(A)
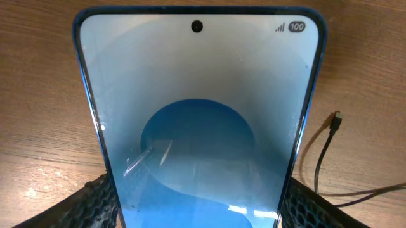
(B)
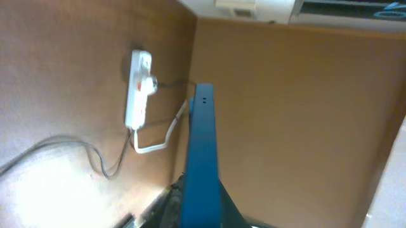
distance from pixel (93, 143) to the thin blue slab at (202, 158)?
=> 46.1 cm
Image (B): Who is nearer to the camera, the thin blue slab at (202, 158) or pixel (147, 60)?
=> the thin blue slab at (202, 158)
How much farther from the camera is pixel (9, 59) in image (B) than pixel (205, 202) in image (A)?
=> 19.7 cm
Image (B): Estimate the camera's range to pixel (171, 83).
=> 78.0 cm
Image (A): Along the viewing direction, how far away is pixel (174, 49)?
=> 6.4 cm
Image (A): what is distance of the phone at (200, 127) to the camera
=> 7.6 cm
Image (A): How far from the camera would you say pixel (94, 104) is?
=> 7.3 cm
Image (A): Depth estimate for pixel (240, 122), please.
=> 7.4 cm
